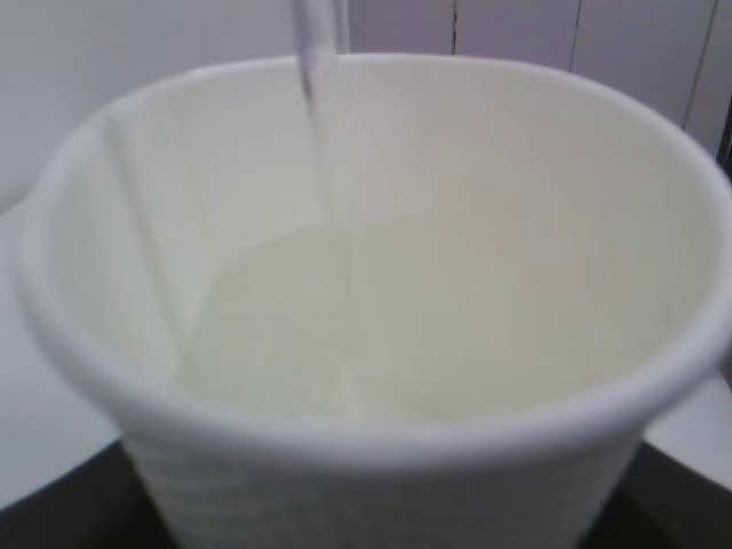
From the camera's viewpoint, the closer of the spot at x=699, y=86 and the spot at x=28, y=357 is the spot at x=28, y=357.
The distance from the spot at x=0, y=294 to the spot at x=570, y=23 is two hundred nine centimetres.
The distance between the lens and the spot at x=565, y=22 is two hundred four centimetres.
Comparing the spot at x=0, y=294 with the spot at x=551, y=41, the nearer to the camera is the spot at x=0, y=294.
